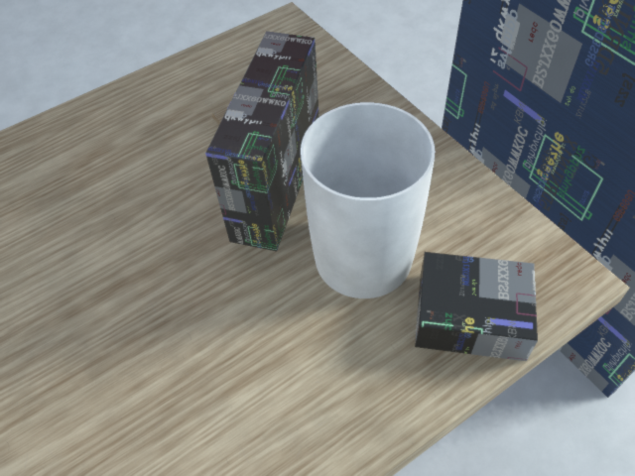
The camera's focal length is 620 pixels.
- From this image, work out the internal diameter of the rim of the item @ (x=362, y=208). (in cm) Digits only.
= 9.5
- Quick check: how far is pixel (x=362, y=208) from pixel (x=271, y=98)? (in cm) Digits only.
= 14.8
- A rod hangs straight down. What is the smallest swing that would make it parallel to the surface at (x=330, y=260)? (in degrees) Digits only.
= 3
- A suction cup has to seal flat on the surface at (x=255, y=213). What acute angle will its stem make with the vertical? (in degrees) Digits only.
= 90
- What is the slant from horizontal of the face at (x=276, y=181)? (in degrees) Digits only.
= 90
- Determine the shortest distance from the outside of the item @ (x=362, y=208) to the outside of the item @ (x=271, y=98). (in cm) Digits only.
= 3.1
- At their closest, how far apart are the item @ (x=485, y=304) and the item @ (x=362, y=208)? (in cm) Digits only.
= 0.7
